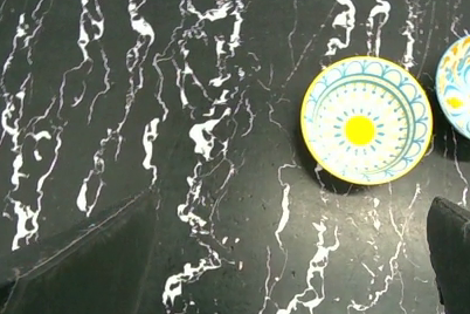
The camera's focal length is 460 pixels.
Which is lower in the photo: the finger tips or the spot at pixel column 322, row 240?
The spot at pixel column 322, row 240
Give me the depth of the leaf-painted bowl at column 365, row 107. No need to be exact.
Roughly 469 mm
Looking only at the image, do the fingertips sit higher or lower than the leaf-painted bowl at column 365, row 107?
Lower
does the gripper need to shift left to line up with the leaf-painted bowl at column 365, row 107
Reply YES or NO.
NO
